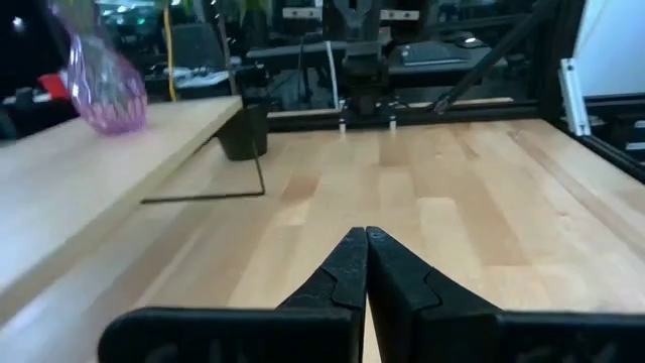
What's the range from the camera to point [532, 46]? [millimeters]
643 mm.
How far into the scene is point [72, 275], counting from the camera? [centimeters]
36.2 cm.
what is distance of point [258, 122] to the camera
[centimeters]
59.9 cm.
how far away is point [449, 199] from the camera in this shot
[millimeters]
425 mm.
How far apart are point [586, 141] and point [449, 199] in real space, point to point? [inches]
12.1 in.
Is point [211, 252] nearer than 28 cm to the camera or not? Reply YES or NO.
NO.
